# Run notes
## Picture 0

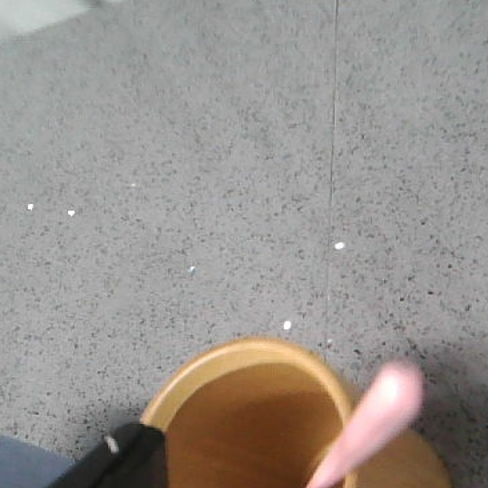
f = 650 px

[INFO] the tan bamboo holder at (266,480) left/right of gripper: Left.
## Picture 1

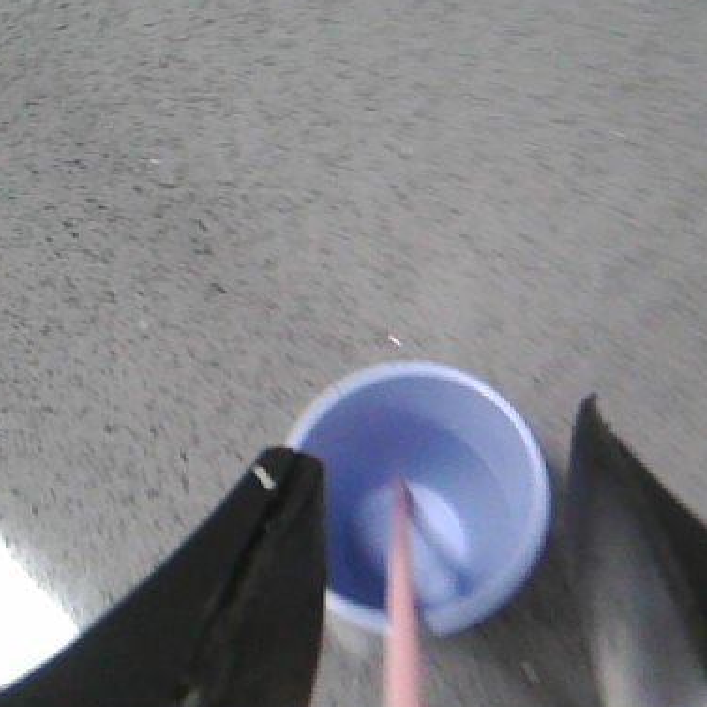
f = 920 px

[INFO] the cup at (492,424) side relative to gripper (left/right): Right.
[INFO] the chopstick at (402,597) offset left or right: 0.4 in left.
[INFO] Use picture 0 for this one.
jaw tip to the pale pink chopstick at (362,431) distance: 0.8 in.
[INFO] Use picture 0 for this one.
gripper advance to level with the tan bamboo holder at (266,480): 5.4 in.
